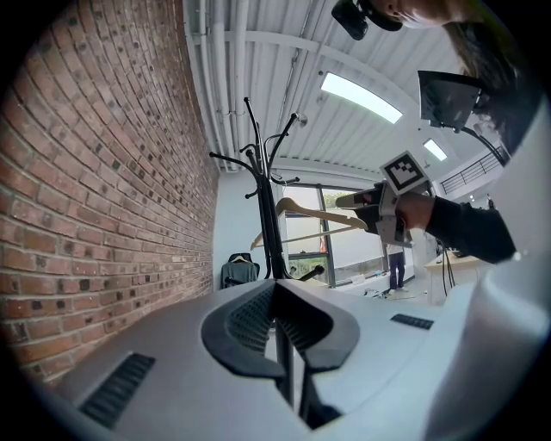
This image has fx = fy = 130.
Please tell me whether the spot at pixel (197,183) or the spot at pixel (220,251) is farther from the camera.
It's the spot at pixel (220,251).

what is distance of the rack to the camera
Not visible? Then just say "can't see it".
The depth is 0.43 meters.

Are the camera and the spot at pixel (238,127) separated by more than 0.7 meters?
Yep.

